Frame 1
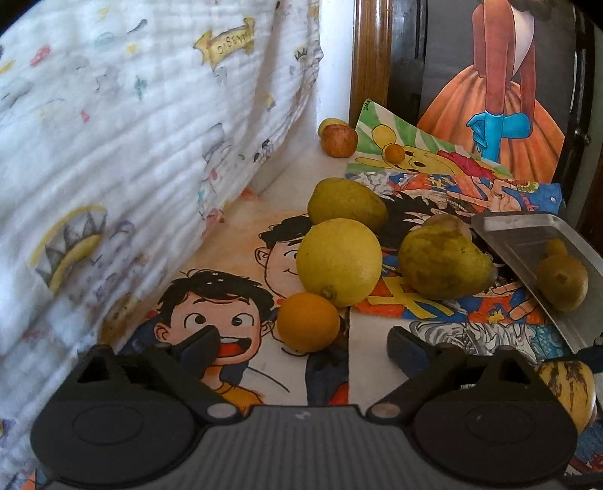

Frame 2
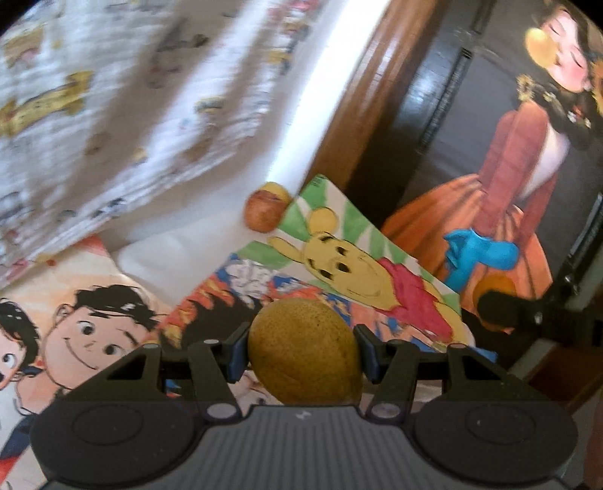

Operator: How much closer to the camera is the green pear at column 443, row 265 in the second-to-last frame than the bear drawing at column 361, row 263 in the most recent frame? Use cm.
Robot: 30.4cm
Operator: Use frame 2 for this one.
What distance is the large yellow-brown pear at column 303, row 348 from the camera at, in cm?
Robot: 11.4cm
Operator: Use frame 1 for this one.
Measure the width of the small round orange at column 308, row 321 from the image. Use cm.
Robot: 3.6cm
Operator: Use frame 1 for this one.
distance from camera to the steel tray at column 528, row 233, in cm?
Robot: 27.8cm
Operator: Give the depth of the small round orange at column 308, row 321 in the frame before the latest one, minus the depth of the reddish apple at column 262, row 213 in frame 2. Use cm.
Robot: -26.1cm
